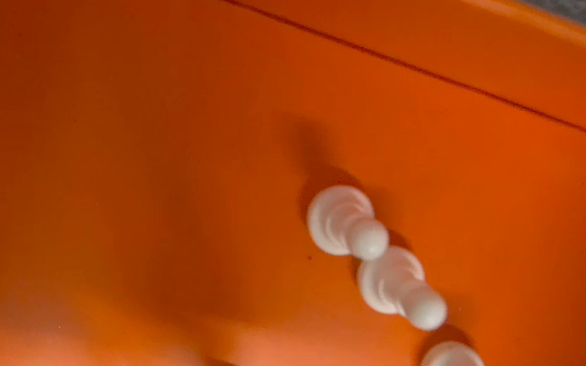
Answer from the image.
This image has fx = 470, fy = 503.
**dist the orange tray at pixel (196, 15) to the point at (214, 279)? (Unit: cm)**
5.9cm

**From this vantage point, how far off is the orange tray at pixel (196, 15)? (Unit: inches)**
4.2in

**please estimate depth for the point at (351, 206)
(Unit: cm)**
11.2cm

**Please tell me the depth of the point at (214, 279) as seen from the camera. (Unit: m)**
0.116m

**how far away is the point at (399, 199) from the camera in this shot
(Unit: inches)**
4.9in

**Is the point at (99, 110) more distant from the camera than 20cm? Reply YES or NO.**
NO

